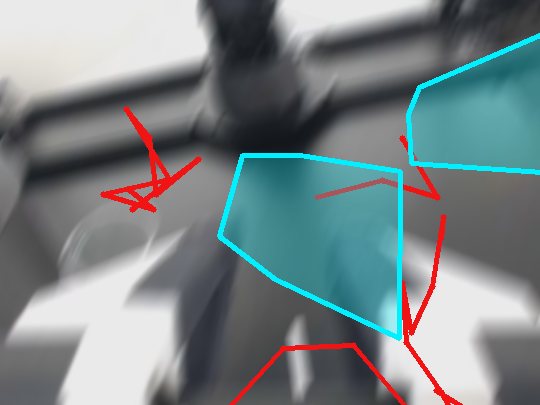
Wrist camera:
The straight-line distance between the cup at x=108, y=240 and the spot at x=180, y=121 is 26.2 cm.
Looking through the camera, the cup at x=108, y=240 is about 55.9 cm away.
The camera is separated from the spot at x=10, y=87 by 96.7 cm.
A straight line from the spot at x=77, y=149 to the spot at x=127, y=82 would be 16.7 cm long.
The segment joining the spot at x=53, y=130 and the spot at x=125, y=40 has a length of 21.6 cm.
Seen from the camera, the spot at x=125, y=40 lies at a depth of 92.2 cm.
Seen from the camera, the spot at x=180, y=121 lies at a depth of 76.7 cm.
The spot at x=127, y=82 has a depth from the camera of 85.4 cm.
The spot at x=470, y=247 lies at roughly 51.9 cm from the camera.
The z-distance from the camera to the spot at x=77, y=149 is 74.0 cm.
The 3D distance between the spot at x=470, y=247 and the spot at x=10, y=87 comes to 84.8 cm.
